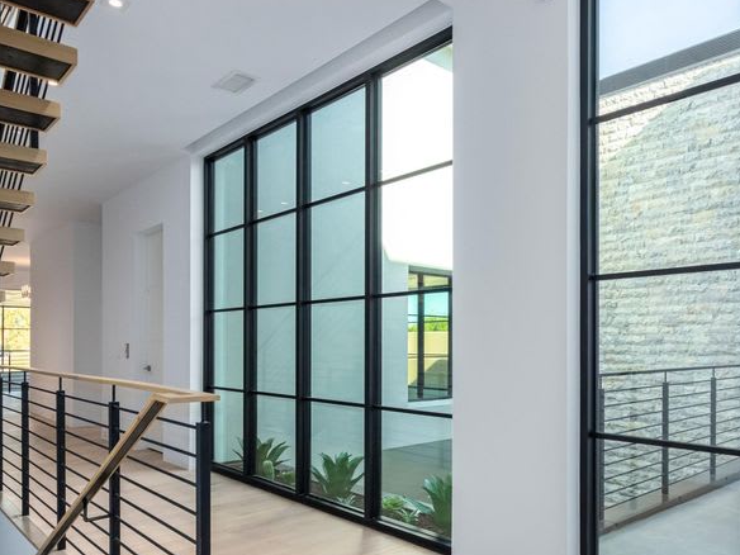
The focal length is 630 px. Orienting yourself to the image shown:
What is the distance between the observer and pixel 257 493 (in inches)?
184

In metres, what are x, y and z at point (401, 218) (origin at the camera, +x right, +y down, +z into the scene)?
(0.20, -0.35, 3.87)

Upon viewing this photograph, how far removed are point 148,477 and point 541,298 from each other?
3.90 m

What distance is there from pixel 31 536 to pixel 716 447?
3.69 m

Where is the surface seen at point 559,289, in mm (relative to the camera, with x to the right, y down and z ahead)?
(822, 57, 2678)

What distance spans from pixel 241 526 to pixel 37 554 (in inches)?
45.3

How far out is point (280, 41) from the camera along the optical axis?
376 cm

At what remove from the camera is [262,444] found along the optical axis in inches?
195

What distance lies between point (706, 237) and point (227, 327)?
4.09 m

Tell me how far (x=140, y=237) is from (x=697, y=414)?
19.5 ft

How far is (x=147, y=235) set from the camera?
687 centimetres

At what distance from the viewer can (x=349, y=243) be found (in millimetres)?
4243

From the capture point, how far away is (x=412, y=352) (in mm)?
3725

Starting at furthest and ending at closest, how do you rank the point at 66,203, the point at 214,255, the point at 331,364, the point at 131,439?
the point at 66,203 → the point at 214,255 → the point at 331,364 → the point at 131,439

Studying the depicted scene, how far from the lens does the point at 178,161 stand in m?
6.00

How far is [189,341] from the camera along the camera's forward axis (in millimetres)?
5674

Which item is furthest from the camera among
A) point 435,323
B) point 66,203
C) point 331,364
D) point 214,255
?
point 66,203

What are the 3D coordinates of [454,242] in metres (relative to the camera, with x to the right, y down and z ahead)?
(0.43, -0.17, 3.21)

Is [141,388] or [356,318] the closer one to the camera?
[141,388]

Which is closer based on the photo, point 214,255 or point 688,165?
point 688,165

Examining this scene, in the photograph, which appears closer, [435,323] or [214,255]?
[435,323]

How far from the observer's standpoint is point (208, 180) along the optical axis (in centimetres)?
588

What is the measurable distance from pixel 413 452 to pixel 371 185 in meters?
1.69
